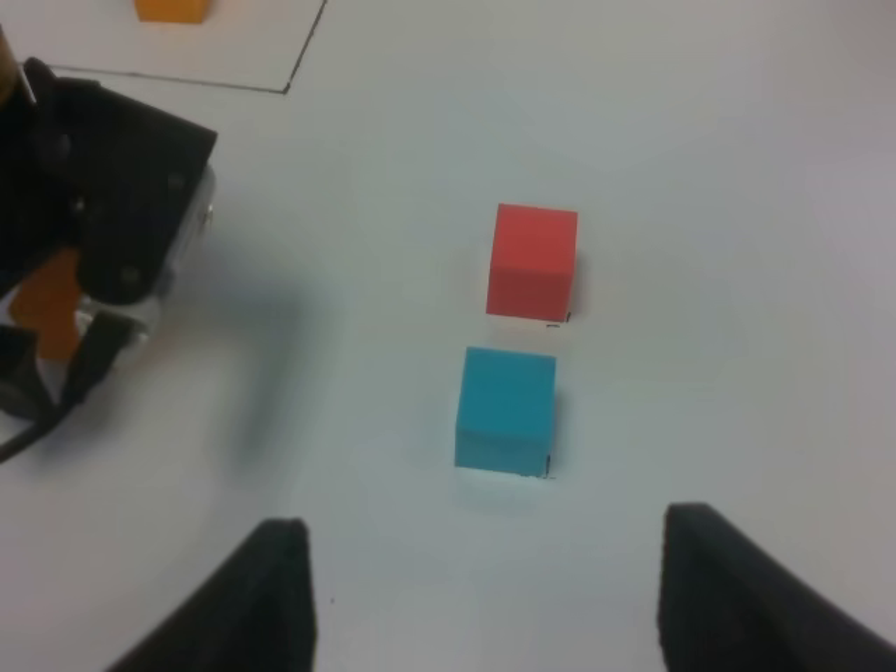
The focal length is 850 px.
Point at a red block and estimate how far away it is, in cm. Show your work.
Location: (534, 252)
Endpoints: (527, 316), (539, 209)
Span in the image = sqrt((539 - 527)^2 + (316 - 209)^2) = 108 px
Real span: about 5.4 cm
Depth = focal length * real span / span in the image = 850 * 5.4 / 108 = 42.5 cm
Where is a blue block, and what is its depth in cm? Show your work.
Location: (506, 413)
Endpoints: (500, 470), (513, 354)
Span in the image = sqrt((513 - 500)^2 + (470 - 354)^2) = 117 px
Real span: about 5.4 cm
Depth = focal length * real span / span in the image = 850 * 5.4 / 117 = 39.2 cm
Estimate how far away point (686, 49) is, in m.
0.573
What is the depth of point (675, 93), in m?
0.547
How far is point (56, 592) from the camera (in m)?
0.357
